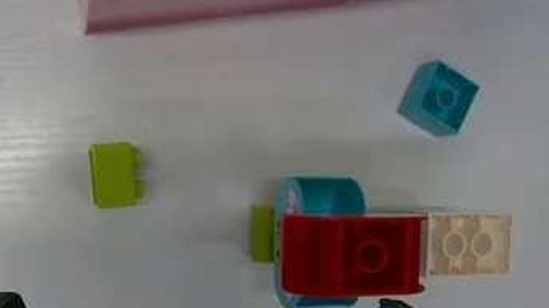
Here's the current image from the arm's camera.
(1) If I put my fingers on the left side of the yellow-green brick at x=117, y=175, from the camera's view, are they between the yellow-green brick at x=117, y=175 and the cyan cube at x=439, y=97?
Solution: no
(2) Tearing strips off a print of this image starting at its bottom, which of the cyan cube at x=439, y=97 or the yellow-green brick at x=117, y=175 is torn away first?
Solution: the yellow-green brick
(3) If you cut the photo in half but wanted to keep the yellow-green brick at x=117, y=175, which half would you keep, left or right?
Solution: left
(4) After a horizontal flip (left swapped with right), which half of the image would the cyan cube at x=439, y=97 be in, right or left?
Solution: left
